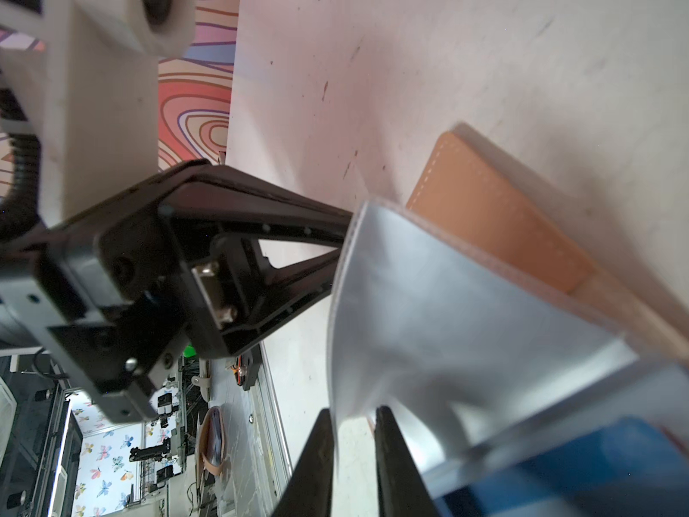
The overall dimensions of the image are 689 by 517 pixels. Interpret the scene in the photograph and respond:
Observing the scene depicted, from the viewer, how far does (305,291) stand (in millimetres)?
124

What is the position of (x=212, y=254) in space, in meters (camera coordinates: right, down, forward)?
(-0.047, -0.001, 0.105)

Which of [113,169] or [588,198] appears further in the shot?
[113,169]

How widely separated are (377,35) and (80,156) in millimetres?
120

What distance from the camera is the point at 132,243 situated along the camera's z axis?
0.288ft

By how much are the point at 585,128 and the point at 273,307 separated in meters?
0.115

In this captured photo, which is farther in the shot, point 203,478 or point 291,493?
point 203,478

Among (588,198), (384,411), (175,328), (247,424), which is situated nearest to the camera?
(588,198)

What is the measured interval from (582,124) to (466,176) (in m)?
0.028

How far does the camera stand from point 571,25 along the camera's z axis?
0.063 meters

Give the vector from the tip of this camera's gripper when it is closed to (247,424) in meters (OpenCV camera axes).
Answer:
(-0.121, 0.140, 0.266)

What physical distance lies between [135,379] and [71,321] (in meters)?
0.030

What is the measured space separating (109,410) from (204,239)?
62mm

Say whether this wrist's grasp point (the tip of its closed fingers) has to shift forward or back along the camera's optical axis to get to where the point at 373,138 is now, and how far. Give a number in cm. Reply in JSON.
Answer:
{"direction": "forward", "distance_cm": 3.7}

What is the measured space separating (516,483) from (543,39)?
10.4 cm

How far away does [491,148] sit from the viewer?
80 millimetres

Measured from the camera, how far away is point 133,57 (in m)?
0.099

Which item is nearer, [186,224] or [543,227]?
[543,227]

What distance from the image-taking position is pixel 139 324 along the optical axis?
0.111 metres

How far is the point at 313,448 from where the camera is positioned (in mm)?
75

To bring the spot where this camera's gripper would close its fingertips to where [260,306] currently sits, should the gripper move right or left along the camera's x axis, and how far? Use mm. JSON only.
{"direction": "left", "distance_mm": 39}

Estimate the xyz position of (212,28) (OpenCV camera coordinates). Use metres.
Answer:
(-0.199, -0.329, 0.449)

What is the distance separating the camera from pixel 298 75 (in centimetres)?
21.2

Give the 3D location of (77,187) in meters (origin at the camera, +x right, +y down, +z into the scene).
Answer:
(-0.084, -0.021, 0.095)

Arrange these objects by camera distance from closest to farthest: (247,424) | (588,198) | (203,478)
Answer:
(588,198), (247,424), (203,478)

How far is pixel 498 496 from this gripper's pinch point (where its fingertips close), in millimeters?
44

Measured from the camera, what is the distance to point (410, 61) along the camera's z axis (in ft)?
0.356
